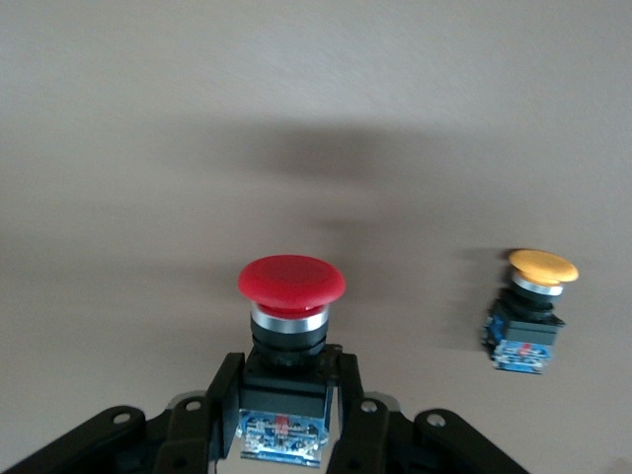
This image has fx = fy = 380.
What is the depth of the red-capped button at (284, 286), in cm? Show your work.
True size ~ 3.8 cm
Edges: (238, 286), (344, 286)
Apparent size = 344 - 238 = 106 px
Distance = focal length * true size / apparent size = 380 * 3.8 / 106 = 13.6 cm
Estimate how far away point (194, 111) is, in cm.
24.4
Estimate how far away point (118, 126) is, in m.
0.250
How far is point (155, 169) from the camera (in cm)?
25.7
